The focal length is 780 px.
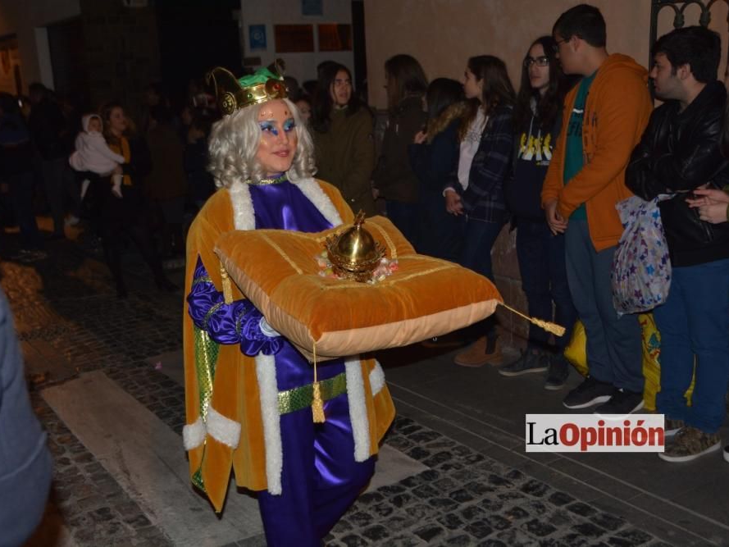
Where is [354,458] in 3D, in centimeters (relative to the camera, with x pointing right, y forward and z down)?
(-4, 306, 73)

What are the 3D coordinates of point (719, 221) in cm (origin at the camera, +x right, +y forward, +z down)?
(172, 382, -25)

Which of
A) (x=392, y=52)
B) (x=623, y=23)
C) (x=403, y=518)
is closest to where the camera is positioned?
(x=403, y=518)

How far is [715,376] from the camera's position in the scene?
4.10m

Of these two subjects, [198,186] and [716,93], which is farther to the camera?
[198,186]

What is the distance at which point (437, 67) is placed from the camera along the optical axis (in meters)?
6.90

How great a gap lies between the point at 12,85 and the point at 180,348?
15.4 metres

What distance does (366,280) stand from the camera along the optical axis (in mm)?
2733

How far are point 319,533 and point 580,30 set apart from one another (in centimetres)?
308

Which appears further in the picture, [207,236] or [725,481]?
[725,481]

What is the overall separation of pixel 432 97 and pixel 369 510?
320 cm

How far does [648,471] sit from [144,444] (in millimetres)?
2895

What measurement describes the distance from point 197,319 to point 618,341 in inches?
107

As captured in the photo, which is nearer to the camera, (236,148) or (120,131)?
(236,148)

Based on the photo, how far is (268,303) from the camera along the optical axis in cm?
254

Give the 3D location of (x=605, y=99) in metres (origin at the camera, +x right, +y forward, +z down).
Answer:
(1.33, 4.33, -0.96)

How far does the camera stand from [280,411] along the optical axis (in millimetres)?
2873

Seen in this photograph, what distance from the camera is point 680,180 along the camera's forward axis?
395cm

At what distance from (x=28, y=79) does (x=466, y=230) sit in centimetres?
1545

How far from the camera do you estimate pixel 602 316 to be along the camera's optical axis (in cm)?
464

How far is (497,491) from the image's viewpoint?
3.91 m

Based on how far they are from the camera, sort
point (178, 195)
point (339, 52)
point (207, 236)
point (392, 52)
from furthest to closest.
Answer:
1. point (339, 52)
2. point (178, 195)
3. point (392, 52)
4. point (207, 236)

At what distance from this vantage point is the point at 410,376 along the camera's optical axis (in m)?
5.64
